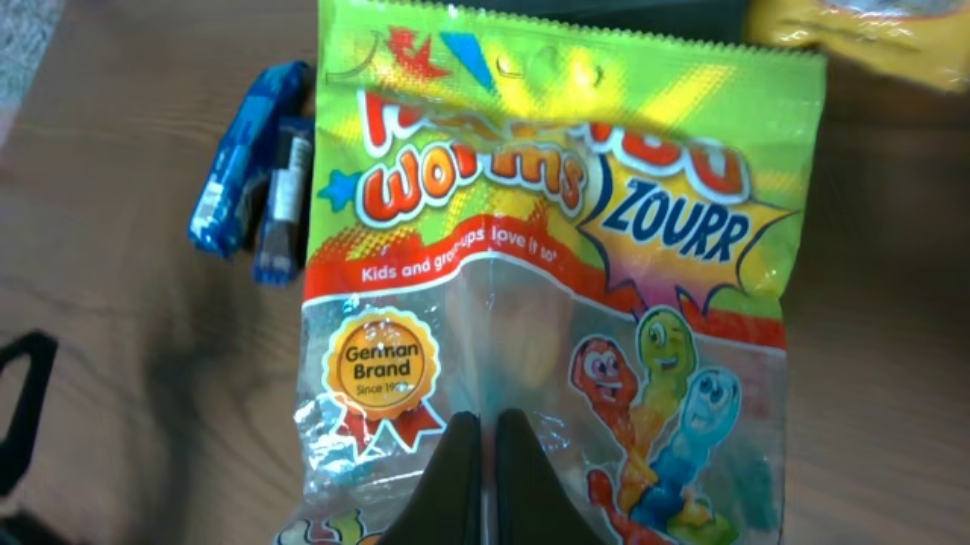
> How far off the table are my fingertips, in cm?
19 cm
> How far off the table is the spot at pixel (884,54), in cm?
2 cm
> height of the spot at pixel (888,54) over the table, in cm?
2 cm
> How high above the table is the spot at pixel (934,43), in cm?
2 cm
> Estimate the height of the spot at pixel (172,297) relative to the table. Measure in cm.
0 cm
